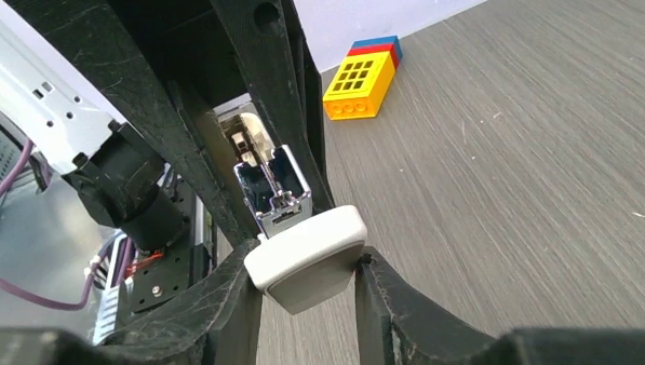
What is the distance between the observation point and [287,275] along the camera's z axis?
10.9 cm

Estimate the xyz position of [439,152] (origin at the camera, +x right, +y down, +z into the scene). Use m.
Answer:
(0.122, -0.031, 0.493)

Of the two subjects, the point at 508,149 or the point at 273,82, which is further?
the point at 508,149

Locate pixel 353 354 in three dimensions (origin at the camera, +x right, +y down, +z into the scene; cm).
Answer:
(2.5, 13.6, 36.4)

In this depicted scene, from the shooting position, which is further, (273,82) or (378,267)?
(273,82)

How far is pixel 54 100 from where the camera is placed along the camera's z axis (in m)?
0.411

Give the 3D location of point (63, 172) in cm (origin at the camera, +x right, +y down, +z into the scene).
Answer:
(-24.1, -0.9, 43.0)

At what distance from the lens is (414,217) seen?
0.442 m

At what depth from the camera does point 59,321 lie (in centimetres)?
51.6

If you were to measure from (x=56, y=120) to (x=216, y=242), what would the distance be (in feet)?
0.674

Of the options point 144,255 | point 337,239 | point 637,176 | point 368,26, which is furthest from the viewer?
point 368,26

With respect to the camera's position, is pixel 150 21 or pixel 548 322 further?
pixel 548 322

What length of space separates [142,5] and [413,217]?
345 millimetres

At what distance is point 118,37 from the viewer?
126 millimetres

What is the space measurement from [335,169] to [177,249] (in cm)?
19.8

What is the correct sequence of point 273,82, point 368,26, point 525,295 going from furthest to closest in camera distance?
point 368,26 → point 525,295 → point 273,82

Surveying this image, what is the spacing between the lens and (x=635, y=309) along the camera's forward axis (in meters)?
0.314

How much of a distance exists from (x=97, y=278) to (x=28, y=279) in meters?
0.129

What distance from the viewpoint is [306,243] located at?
0.109 meters

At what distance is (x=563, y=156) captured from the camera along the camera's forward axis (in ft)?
1.411

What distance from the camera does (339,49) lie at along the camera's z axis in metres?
0.779

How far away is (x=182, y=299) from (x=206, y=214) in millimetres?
483

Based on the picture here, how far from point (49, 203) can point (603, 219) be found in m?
0.744
